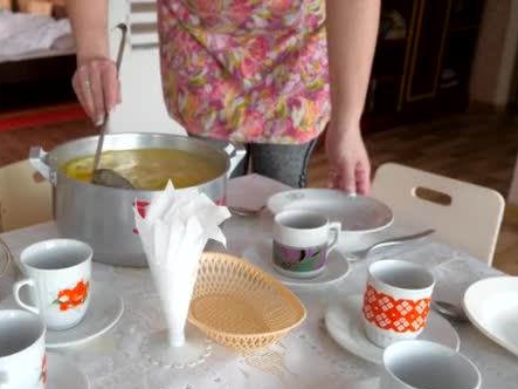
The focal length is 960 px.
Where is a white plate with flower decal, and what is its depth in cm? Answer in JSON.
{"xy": [336, 207], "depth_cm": 164.4}
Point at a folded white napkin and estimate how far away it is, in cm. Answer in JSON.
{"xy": [178, 247], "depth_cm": 118.2}
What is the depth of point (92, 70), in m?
1.569
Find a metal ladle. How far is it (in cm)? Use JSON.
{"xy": [106, 172], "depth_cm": 145.5}
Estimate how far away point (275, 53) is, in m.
1.793
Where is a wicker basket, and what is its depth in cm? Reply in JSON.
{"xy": [242, 304], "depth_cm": 133.1}
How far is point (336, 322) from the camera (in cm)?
129.3
